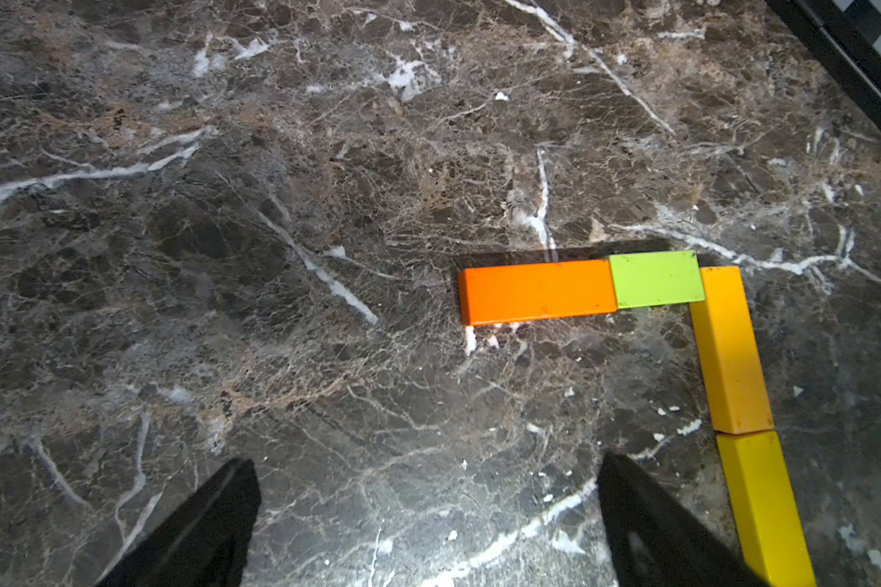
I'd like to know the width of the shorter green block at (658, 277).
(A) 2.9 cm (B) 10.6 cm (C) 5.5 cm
A
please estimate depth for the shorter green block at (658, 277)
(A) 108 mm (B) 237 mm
B
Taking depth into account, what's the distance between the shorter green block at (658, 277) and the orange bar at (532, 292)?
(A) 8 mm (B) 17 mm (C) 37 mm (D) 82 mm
D
